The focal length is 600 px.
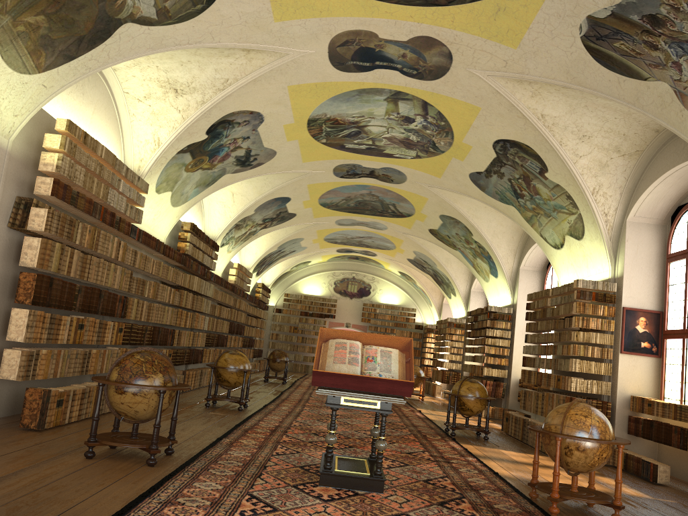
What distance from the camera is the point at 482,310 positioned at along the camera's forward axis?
2199 centimetres

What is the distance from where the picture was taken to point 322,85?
13076mm

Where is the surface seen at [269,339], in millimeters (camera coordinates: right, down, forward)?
(-4760, 4470, 38196)

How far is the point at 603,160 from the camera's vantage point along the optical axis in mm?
12629

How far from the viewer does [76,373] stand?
10.7 meters

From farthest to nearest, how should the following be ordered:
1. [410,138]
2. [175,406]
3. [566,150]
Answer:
[410,138] → [566,150] → [175,406]

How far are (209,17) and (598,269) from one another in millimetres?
10098

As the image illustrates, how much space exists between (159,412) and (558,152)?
9.66 meters

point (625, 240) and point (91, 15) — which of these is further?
point (625, 240)

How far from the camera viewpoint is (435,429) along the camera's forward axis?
48.5 ft

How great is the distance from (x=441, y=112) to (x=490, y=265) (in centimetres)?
964

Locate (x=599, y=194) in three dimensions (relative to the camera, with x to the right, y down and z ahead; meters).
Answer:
(5.61, -1.65, 13.06)

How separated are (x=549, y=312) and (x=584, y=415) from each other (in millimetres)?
7258

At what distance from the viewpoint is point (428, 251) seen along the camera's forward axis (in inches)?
1104

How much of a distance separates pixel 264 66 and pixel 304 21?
5.52 feet

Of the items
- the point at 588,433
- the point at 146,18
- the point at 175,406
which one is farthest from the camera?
the point at 146,18

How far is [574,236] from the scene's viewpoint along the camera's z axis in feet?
48.2

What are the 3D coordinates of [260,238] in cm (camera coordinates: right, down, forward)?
(-396, -147, 2817)

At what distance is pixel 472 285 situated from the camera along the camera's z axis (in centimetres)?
2853

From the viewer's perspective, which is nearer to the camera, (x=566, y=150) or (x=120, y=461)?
(x=120, y=461)

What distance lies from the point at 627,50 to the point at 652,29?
65 cm

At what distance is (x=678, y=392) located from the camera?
1194cm

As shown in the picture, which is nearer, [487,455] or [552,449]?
[552,449]
